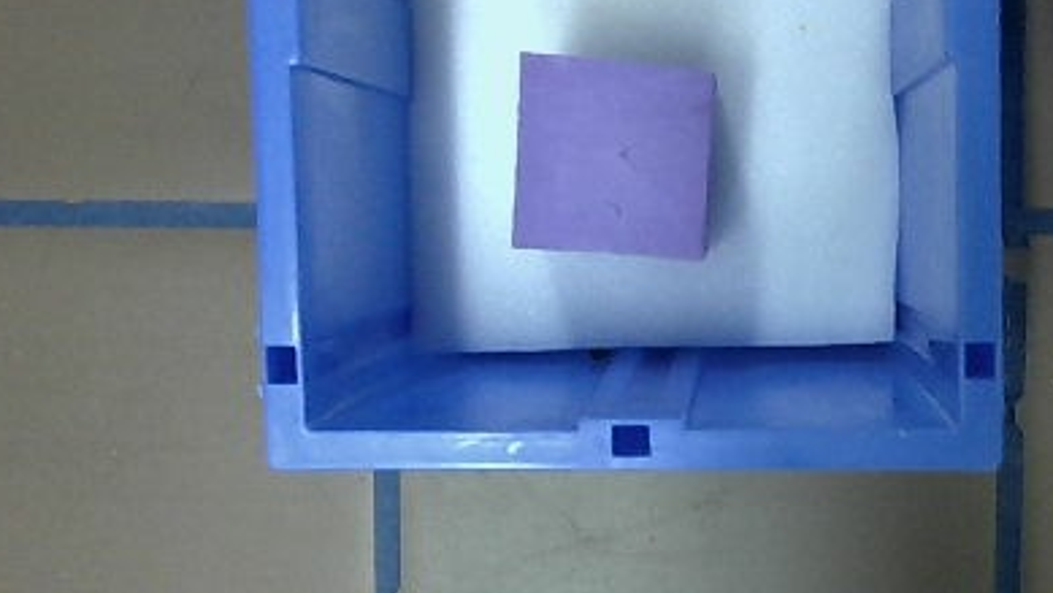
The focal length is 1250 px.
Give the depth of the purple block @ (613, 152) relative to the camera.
Looks like 14.9 in.

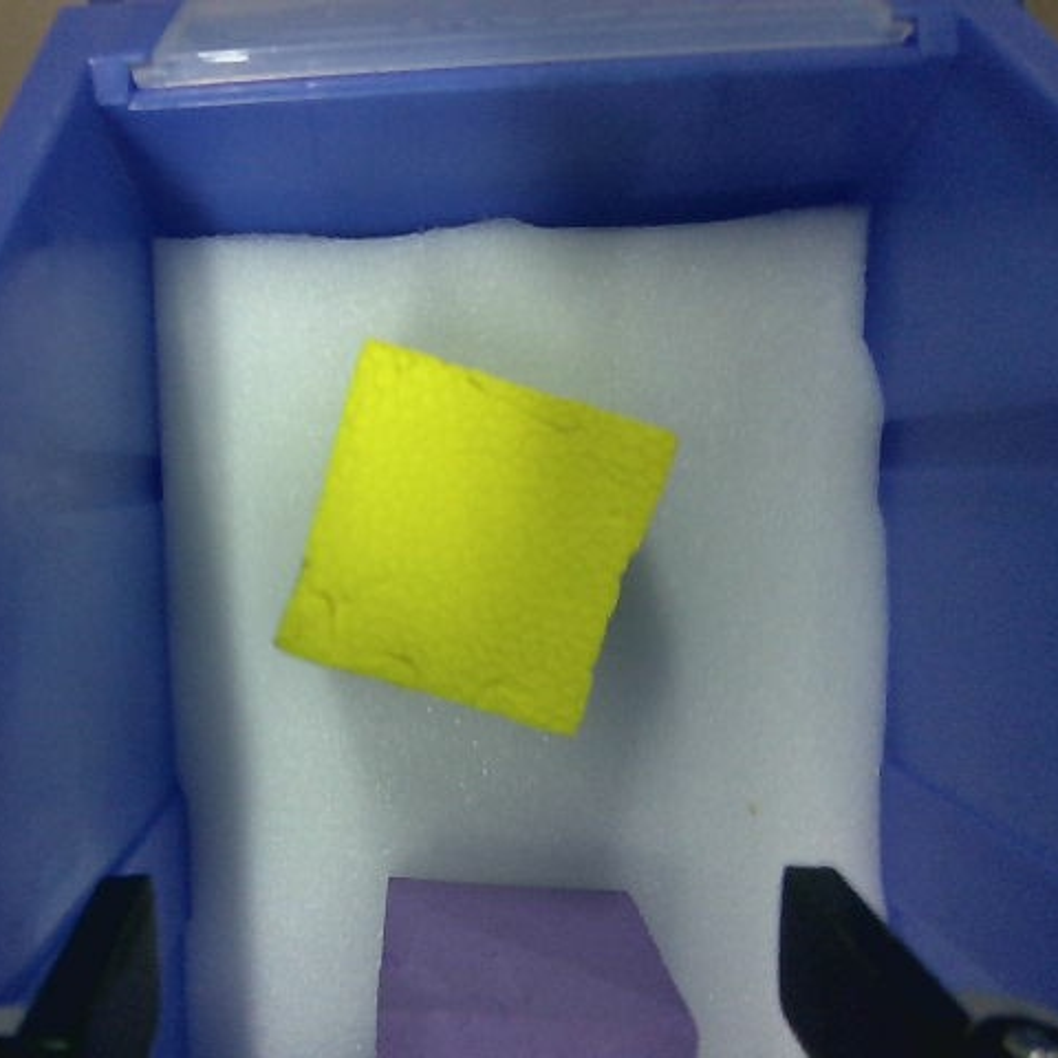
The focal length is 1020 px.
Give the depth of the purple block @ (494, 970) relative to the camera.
Looks like 8.1 in.

